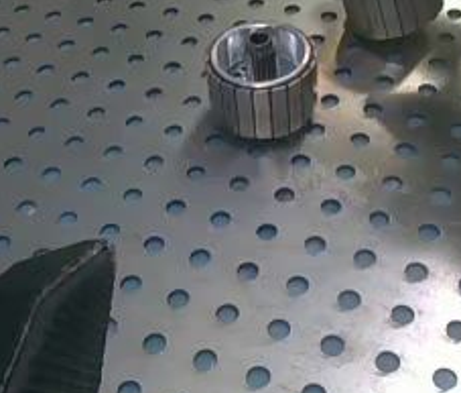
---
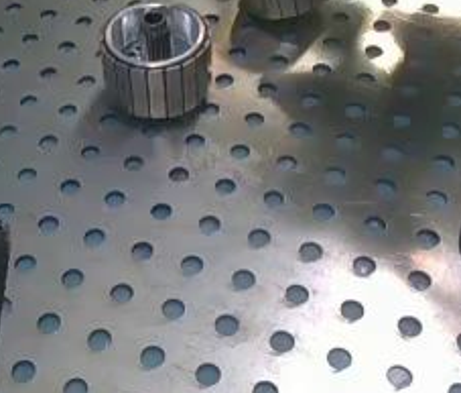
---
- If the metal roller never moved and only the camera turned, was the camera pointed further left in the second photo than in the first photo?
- no
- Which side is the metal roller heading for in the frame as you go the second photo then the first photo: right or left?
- right
